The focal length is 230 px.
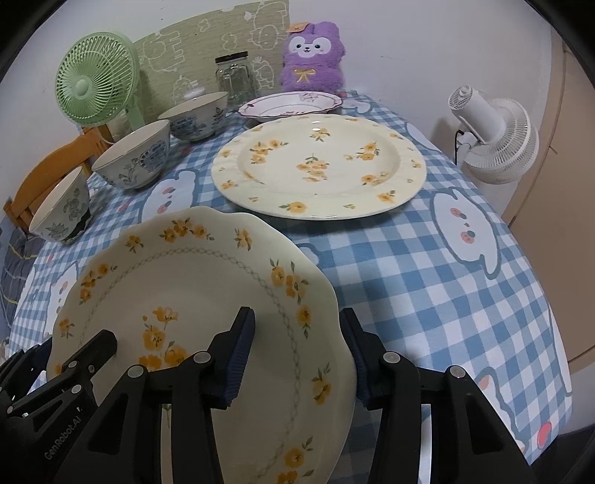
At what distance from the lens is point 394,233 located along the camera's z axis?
167 mm

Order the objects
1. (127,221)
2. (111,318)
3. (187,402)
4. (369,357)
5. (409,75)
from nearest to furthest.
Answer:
1. (187,402)
2. (369,357)
3. (111,318)
4. (127,221)
5. (409,75)

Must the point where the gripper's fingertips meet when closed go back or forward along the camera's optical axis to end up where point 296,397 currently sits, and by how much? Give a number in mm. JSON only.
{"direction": "back", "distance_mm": 37}

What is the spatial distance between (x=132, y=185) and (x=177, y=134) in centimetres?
11.5

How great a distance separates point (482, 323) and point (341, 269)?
0.110m

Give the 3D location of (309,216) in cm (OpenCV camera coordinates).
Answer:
(0.9, -2.5, 14.1)

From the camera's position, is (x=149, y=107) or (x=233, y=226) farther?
(x=149, y=107)

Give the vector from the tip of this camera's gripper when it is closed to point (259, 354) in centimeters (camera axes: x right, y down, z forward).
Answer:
(-2.0, 1.5, -1.6)

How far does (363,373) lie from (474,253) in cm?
15.1

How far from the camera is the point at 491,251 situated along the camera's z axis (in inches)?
5.75

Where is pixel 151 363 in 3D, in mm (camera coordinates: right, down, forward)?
(-91, 68, 113)

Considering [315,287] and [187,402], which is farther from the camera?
[315,287]

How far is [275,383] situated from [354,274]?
0.085 m

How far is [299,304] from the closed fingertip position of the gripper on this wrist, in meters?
0.022

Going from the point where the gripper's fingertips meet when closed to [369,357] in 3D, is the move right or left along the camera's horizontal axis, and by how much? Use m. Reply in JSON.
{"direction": "right", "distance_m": 0.026}

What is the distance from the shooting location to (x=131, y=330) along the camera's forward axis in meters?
0.126

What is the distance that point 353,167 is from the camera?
0.217 m

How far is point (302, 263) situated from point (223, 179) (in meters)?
0.112

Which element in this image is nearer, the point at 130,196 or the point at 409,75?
the point at 130,196

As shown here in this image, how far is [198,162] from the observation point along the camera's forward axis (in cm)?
27.4

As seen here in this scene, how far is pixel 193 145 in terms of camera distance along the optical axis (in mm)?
322

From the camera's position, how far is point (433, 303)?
128 millimetres

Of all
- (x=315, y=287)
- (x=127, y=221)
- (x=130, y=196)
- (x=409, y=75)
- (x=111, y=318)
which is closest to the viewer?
(x=315, y=287)

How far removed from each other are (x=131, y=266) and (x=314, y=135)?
0.794 feet

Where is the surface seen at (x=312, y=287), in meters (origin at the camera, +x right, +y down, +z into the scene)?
(0.008, 0.015, 0.108)

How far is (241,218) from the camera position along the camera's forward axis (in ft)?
0.456

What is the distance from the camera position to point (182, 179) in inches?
9.86
